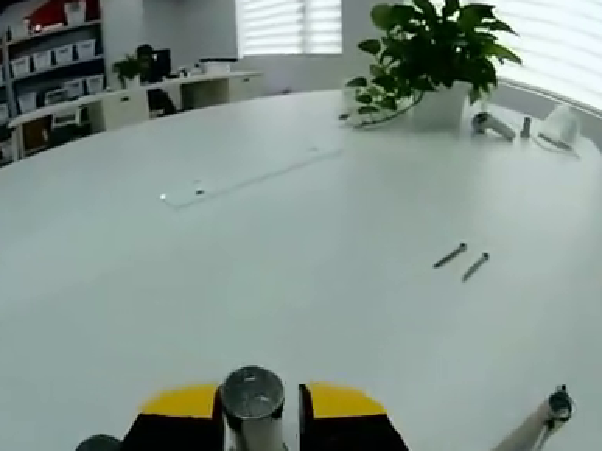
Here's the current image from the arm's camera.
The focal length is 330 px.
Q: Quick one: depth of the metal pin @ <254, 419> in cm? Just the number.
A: 8.2
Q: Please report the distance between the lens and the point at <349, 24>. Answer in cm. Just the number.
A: 253.3
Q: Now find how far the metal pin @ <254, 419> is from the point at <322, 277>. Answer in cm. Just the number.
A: 16.2
